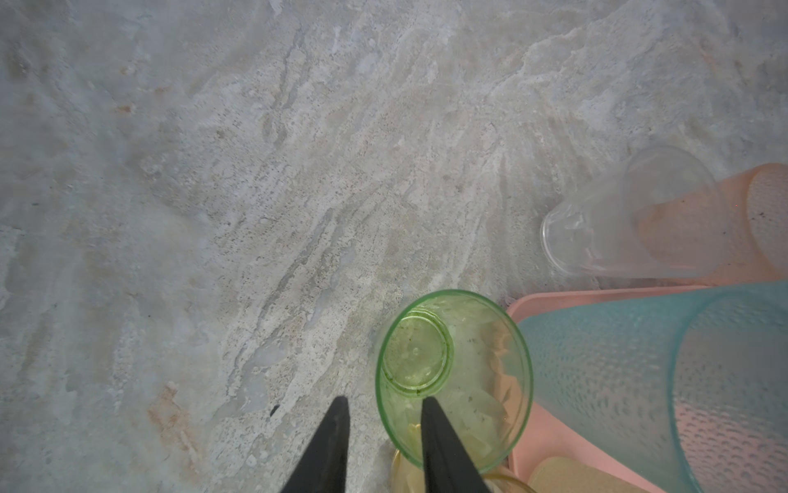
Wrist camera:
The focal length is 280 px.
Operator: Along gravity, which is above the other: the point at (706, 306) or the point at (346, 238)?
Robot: The point at (706, 306)
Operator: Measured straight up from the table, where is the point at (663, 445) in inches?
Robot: Roughly 4.6 in
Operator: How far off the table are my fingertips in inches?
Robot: Roughly 4.0 in
